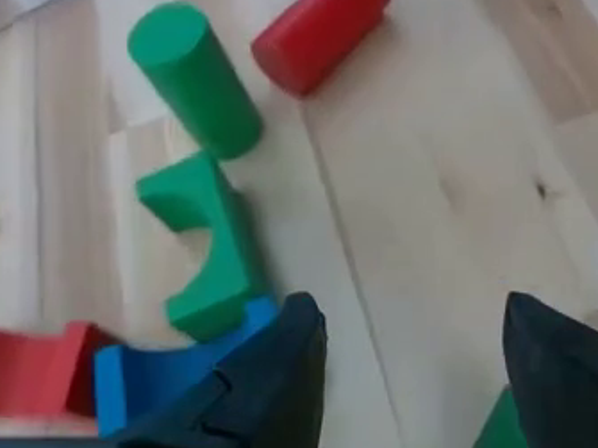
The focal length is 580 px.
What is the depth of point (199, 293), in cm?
18.6
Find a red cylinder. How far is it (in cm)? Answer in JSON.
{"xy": [318, 22], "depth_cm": 24.0}
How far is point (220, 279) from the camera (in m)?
0.19
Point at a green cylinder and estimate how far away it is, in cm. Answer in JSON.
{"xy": [195, 58], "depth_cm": 19.8}
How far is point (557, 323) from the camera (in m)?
0.09
